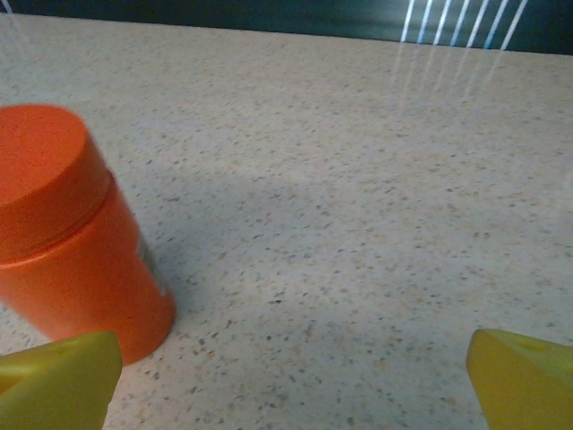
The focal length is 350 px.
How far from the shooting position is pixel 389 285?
0.193 m

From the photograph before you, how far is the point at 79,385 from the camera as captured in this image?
7.7 centimetres

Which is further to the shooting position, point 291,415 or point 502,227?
point 502,227

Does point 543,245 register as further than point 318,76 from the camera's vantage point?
No

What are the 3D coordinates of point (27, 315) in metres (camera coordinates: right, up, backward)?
(-0.088, -0.033, -0.118)

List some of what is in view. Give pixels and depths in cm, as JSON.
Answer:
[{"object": "orange bottle", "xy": [76, 233], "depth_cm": 10.3}]

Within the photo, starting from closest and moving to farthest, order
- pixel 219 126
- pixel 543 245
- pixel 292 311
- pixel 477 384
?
pixel 477 384 < pixel 292 311 < pixel 543 245 < pixel 219 126

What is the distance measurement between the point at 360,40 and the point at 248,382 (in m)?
0.386

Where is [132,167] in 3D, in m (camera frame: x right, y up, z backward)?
(-0.114, 0.037, -0.256)

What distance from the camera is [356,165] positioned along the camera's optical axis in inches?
10.22

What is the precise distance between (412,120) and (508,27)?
196 millimetres

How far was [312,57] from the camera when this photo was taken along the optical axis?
375 millimetres

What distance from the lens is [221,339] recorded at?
172mm

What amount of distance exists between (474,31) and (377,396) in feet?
1.320

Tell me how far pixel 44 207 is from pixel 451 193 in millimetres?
232

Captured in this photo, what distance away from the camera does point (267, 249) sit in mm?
209

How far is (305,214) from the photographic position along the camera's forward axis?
227 mm

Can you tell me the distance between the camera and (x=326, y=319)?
0.180 meters
